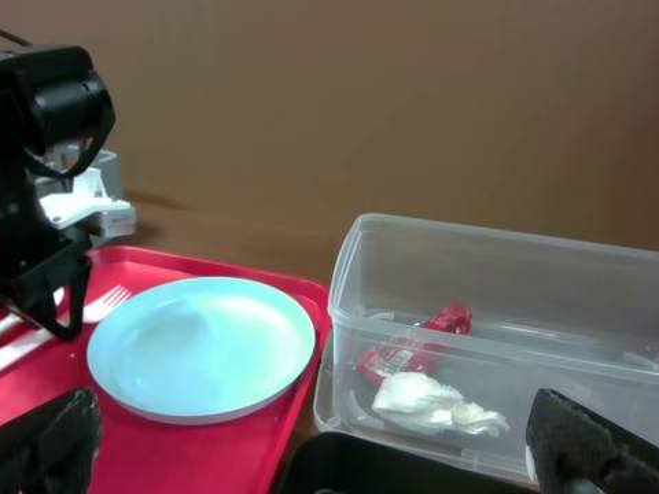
What's the horizontal offset of the white tissue from the tool tip in this view, in meters? Just the number. Count right as positive. Answer: 0.068
how far ahead of the gripper tips is the white tissue along its axis
Report lengths in meters. Just the number. Answer: 0.153
